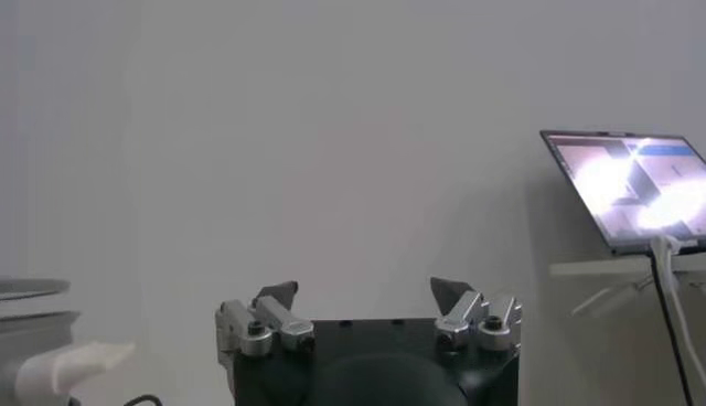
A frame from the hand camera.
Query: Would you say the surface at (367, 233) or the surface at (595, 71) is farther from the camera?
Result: The surface at (595, 71).
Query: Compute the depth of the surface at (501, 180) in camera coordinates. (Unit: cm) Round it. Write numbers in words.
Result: Seventy-three centimetres.
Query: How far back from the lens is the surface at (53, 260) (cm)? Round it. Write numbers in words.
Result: Fifty-three centimetres.
